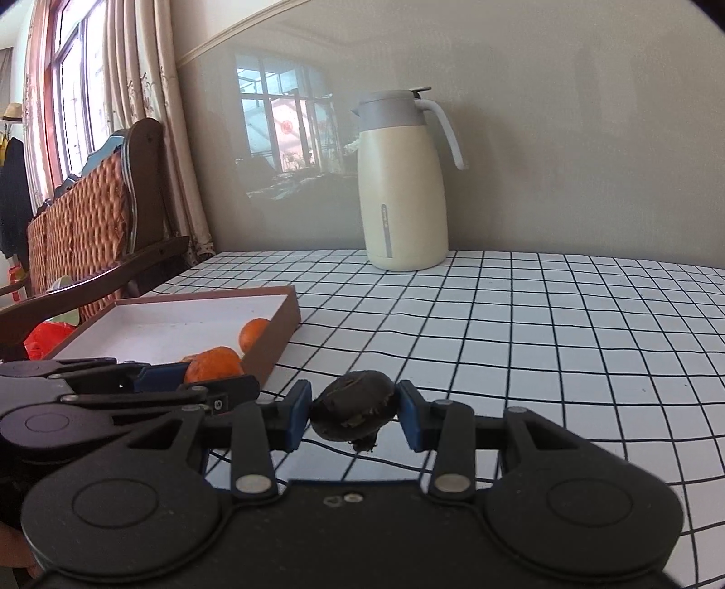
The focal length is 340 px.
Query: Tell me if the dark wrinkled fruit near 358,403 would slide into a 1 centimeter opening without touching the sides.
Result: No
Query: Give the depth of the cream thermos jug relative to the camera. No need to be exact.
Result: About 44 centimeters from the camera.
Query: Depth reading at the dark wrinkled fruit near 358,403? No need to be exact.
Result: Its depth is about 13 centimeters.
